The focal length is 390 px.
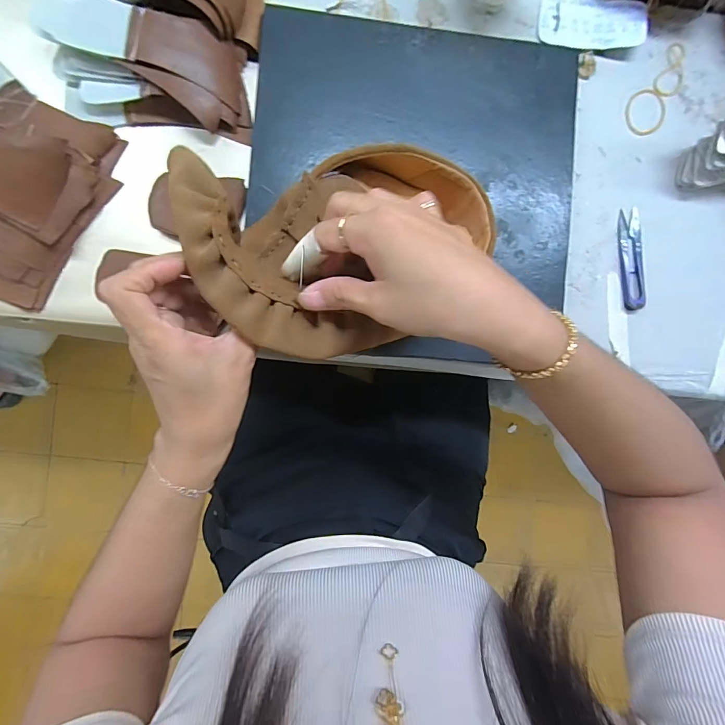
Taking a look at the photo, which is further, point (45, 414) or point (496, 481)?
point (496, 481)

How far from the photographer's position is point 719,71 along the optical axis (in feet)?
1.33

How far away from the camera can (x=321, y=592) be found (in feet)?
0.84

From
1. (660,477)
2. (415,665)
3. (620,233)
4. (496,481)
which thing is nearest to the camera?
(415,665)

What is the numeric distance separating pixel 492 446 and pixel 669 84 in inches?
42.14

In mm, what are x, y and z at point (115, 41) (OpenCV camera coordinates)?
(-206, -268, 325)

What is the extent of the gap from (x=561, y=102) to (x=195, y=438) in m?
0.43

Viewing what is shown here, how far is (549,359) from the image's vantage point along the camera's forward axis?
20.2 cm

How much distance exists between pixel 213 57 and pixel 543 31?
0.32m

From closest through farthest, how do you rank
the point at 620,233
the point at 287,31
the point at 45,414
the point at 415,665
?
the point at 415,665, the point at 287,31, the point at 620,233, the point at 45,414

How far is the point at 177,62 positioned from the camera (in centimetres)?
34.0

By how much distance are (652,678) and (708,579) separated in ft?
0.21

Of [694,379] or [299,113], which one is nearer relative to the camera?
[299,113]

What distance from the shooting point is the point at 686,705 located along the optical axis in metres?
0.18

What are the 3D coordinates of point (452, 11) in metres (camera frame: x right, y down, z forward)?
(0.089, -0.346, 0.383)

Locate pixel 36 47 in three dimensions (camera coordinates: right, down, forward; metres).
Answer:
(-0.304, -0.294, 0.362)

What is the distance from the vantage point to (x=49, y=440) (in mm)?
1055

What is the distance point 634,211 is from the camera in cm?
39.6

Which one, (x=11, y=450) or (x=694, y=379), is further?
(x=11, y=450)

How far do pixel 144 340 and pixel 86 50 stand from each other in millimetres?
302

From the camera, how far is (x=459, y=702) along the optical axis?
0.635ft

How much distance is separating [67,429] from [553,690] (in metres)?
1.28

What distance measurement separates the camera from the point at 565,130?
0.37 m
